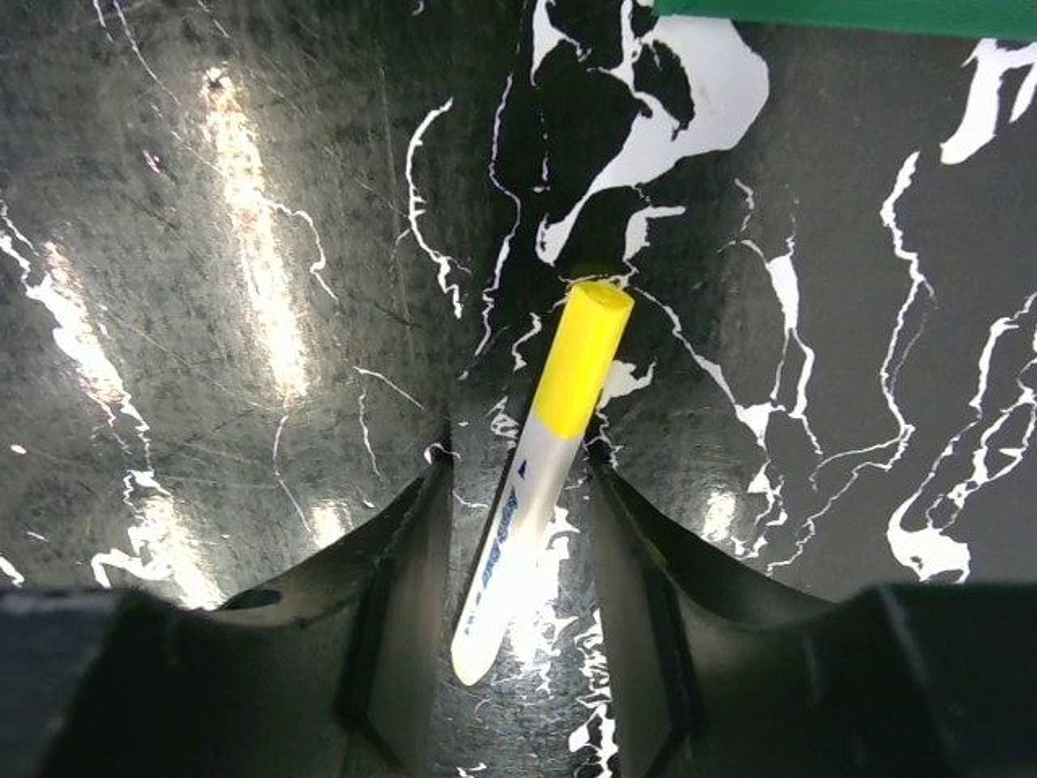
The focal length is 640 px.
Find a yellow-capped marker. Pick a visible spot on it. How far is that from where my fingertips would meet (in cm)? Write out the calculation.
Where the fingertips would meet: pixel (517, 478), depth ≈ 14.9 cm
Yellow-capped marker: pixel (595, 315), depth ≈ 11.8 cm
Forward = object depth - fingertip depth = 11.8 - 14.9 = -3.1 cm
Right of the fingertips ≈ 1.5 cm
Down from the fingertips ≈ -3.4 cm
Total distance = sqrt(forward^2 + right^2 + down^2) = sqrt((-3.1)^2 + 1.5^2 + (-3.4)^2) = 4.8 cm
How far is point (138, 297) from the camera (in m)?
0.127
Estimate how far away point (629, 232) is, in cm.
12.0
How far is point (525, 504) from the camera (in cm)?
14.4
